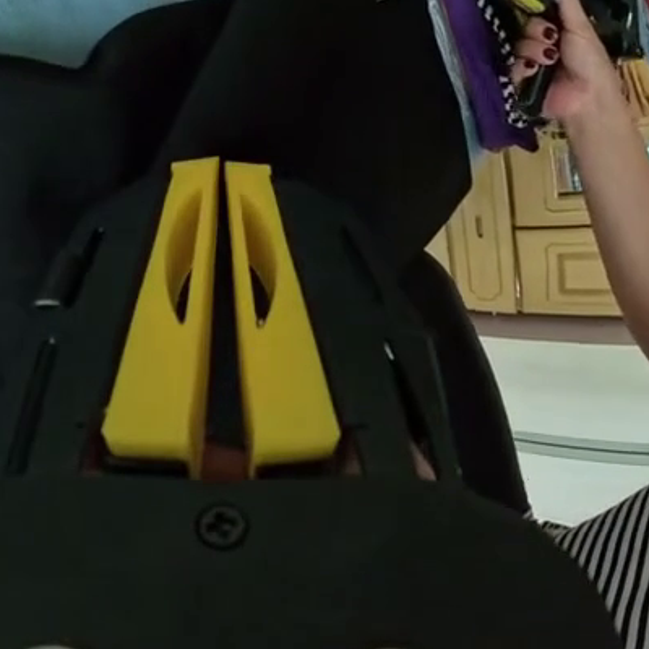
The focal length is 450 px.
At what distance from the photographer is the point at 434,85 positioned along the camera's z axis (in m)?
0.65

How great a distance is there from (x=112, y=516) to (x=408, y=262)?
23.67 inches

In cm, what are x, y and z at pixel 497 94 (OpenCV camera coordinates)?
(34.9, -40.8, 77.7)

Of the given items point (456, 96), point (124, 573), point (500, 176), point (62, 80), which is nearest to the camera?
point (124, 573)

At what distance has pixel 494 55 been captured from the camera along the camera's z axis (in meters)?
0.74

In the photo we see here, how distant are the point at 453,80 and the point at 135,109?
2.373ft

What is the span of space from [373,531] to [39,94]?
0.790 feet

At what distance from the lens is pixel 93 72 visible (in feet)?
0.68

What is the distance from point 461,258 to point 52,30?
7.918ft

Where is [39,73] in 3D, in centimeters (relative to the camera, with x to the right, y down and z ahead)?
(-14.8, -12.6, 18.1)

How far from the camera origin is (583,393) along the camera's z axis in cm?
239.7

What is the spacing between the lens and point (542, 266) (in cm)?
221.3

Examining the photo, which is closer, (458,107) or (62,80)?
(62,80)

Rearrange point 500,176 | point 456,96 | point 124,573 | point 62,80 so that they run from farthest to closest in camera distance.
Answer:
point 500,176 → point 456,96 → point 62,80 → point 124,573

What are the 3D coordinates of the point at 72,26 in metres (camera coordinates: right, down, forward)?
(-0.157, -0.182, 0.213)

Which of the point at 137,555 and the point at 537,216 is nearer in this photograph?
the point at 137,555

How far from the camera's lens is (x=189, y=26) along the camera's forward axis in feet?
0.87

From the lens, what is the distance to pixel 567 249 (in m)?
2.08

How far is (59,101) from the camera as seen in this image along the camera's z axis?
0.625 ft

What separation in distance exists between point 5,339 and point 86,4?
22.1 centimetres

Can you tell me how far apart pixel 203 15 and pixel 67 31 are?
11.3cm

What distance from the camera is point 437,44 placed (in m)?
0.66

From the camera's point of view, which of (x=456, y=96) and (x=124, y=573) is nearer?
(x=124, y=573)
